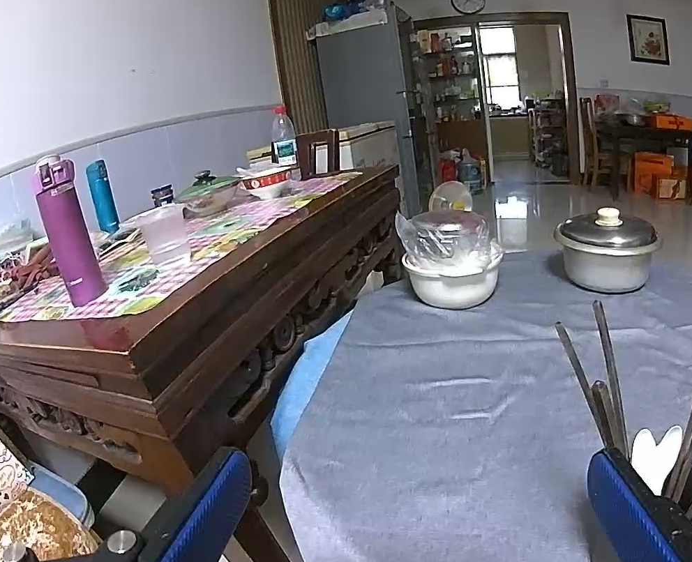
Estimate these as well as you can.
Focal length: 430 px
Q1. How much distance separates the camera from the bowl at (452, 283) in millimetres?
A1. It's roughly 705 millimetres from the lens.

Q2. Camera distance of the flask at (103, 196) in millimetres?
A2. 1075 millimetres or so.

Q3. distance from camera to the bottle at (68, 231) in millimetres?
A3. It's about 509 millimetres away.

